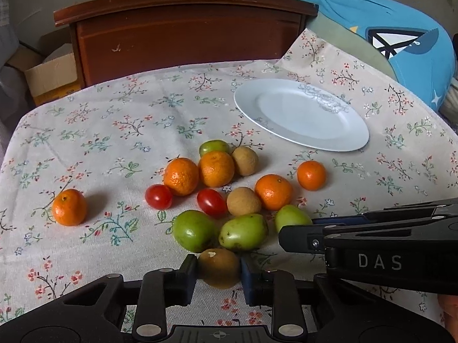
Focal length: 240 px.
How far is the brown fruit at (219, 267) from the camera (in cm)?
15.2
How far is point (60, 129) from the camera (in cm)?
28.4
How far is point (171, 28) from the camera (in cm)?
33.0
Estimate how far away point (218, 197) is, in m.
0.199
